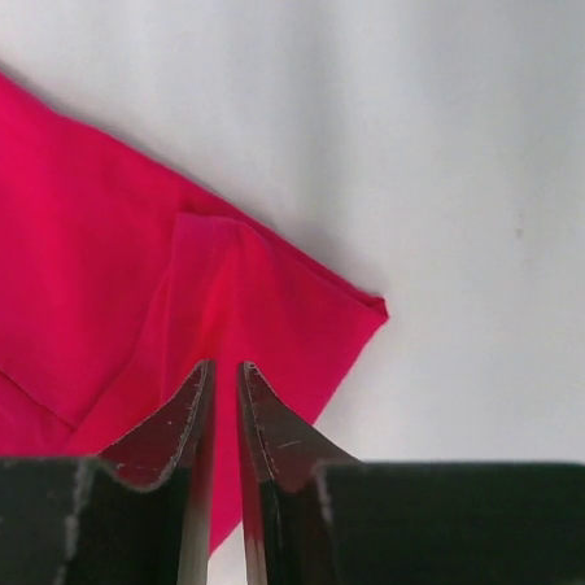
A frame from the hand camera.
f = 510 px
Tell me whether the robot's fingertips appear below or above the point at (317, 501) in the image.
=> In the image, the robot's fingertips are above the point at (317, 501).
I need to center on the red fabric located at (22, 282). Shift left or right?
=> It's left for the red fabric located at (22, 282).
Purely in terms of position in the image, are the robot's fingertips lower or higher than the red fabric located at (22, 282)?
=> The robot's fingertips are lower in the image.
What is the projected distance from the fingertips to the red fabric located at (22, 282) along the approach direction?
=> 7.7 cm forward.
